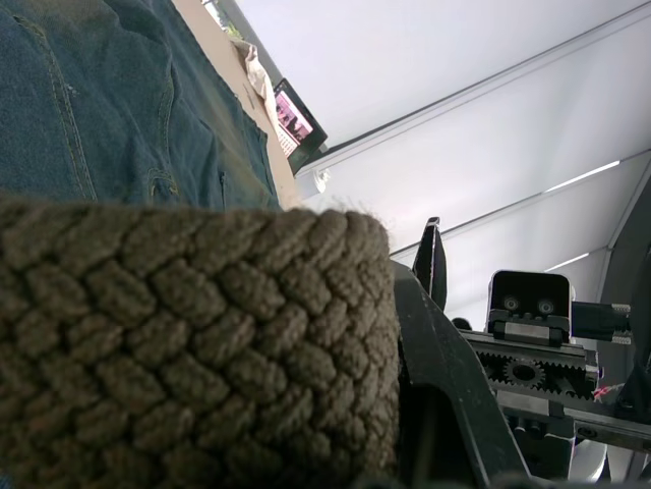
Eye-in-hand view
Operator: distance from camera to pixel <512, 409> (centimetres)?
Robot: 14.3 centimetres.
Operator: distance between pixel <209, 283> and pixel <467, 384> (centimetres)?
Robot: 4.3 centimetres.
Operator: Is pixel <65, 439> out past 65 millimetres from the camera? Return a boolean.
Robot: False
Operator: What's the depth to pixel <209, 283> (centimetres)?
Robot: 5.1 centimetres.
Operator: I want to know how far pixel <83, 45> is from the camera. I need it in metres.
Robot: 0.244 metres.
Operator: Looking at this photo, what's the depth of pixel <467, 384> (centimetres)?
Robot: 6.3 centimetres.
